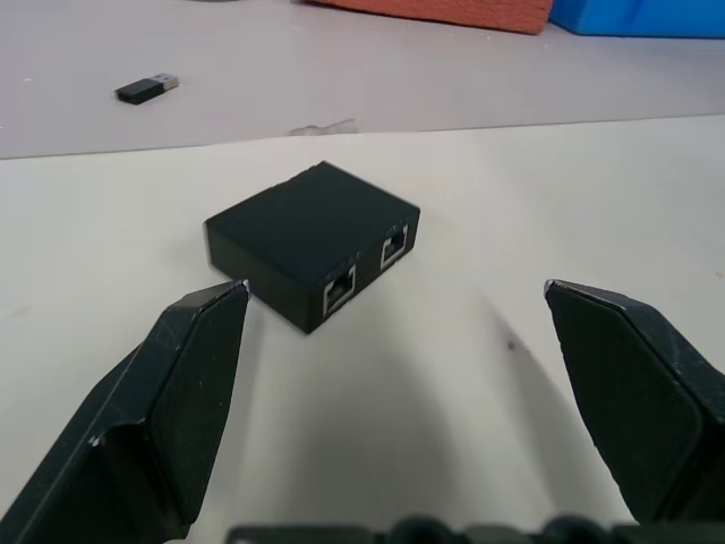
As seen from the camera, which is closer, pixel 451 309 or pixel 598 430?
pixel 598 430

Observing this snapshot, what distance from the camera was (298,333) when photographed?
0.124 m

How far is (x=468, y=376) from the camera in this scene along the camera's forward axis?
0.385 ft

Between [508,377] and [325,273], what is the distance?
5.6 centimetres

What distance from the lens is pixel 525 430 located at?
0.349 ft

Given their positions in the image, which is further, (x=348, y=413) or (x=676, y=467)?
(x=348, y=413)

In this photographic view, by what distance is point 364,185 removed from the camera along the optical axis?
15.5cm

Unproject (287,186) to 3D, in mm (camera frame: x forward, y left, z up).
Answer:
(151, 25, 29)

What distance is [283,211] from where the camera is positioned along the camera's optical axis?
0.460ft

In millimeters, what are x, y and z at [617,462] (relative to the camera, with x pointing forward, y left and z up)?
(76, -44, -33)

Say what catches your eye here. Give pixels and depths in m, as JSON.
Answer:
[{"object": "small black box", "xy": [312, 244], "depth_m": 0.129}]

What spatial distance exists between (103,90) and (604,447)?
27.7cm

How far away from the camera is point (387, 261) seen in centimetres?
14.5

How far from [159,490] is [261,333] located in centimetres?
6.0

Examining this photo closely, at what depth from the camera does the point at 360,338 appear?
0.124m

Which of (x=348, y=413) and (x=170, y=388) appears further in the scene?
(x=348, y=413)

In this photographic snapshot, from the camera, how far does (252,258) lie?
12.5 cm

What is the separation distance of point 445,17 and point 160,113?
28.3 cm
